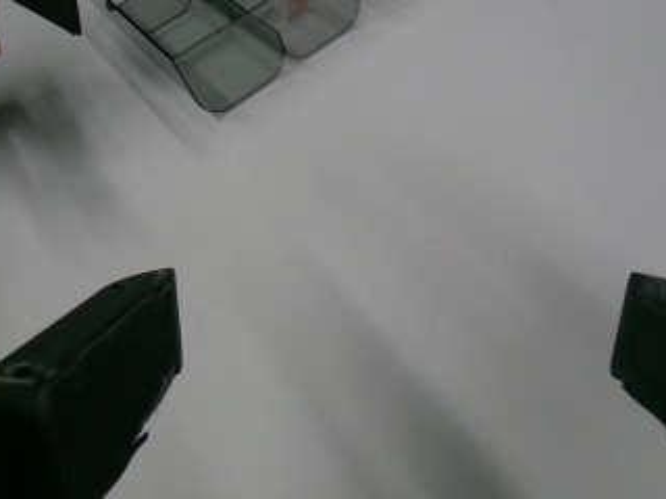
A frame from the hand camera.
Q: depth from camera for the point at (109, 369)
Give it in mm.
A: 68 millimeters
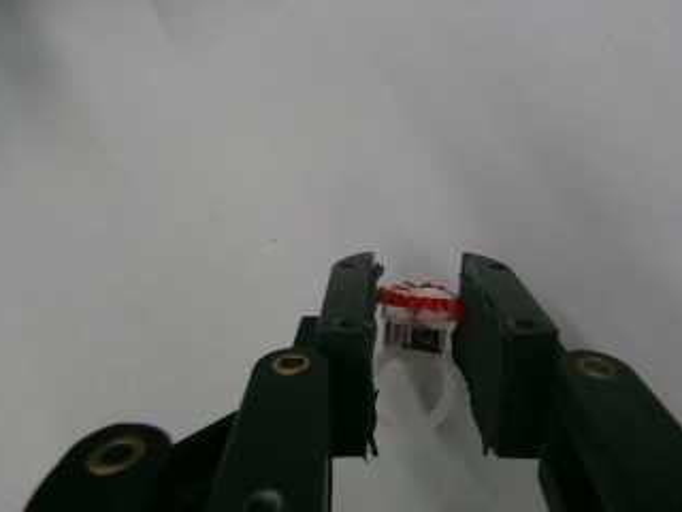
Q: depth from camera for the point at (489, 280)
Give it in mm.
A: 86 millimeters
